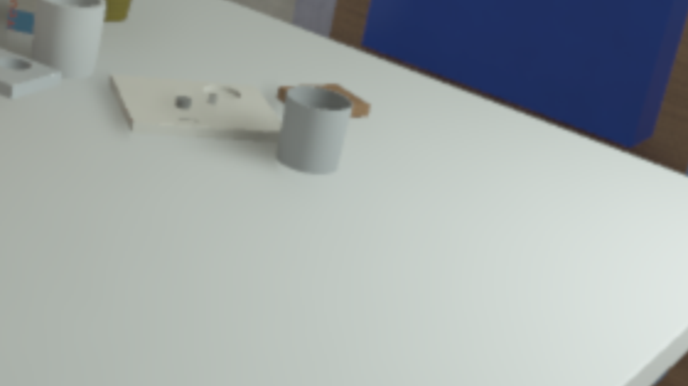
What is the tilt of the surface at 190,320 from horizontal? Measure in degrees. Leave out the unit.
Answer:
0
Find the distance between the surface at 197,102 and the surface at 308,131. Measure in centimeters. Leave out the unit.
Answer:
12.7
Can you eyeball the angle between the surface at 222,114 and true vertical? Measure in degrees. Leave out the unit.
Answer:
89
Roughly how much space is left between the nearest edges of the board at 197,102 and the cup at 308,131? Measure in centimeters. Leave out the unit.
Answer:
1.1
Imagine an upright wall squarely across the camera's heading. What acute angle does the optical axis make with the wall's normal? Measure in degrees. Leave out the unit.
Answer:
22
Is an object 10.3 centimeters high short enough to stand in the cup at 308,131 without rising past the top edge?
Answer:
no
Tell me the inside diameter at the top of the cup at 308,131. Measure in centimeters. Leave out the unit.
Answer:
4.9
